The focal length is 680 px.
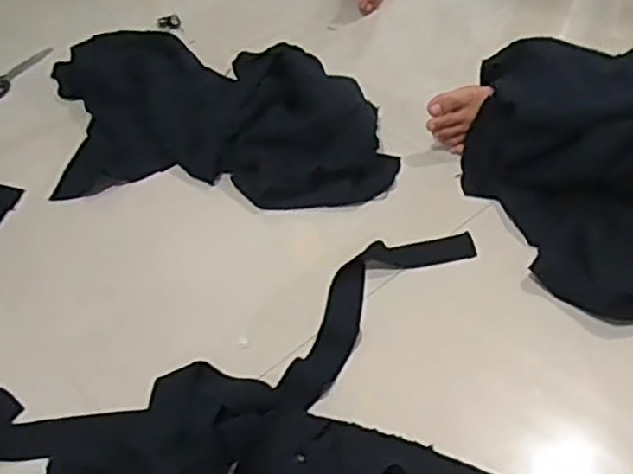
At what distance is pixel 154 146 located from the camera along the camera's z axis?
1.022 meters

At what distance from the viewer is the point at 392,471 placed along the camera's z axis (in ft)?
2.056

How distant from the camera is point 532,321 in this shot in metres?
0.782

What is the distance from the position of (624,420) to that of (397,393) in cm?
22.7

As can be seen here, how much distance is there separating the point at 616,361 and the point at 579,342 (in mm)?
41

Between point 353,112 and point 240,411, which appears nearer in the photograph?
point 240,411

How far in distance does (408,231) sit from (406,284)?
98mm

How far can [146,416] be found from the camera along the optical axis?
2.231 feet

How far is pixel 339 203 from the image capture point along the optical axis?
3.125 ft

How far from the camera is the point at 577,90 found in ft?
2.994

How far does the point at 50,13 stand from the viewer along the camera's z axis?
188.1 cm

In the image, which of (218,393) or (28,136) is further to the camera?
(28,136)

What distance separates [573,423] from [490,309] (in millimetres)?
164

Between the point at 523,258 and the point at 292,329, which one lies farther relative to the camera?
the point at 523,258

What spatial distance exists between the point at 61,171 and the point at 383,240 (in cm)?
49.4

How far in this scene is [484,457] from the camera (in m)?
0.658

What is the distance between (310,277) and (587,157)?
38.8 centimetres

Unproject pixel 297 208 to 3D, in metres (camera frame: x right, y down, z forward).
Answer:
(-0.026, -0.040, 0.947)

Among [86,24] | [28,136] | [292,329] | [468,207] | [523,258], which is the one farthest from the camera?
[86,24]

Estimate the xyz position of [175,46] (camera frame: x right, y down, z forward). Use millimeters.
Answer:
(-251, -338, 1205)

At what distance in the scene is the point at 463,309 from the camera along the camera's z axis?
2.617 feet

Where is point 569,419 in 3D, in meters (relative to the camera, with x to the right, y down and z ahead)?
(0.254, 0.183, 0.681)

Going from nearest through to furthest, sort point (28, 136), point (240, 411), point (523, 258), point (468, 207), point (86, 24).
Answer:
point (240, 411) → point (523, 258) → point (468, 207) → point (28, 136) → point (86, 24)
